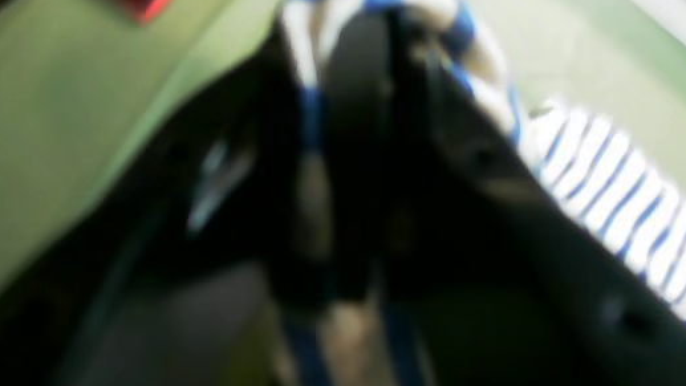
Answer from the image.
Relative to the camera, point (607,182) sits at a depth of 53.5 centimeters.
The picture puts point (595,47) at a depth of 60.0 centimeters.
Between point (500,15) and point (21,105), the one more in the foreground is point (21,105).
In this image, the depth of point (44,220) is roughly 35.7 centimeters.
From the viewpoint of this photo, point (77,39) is 39.9 centimeters away.
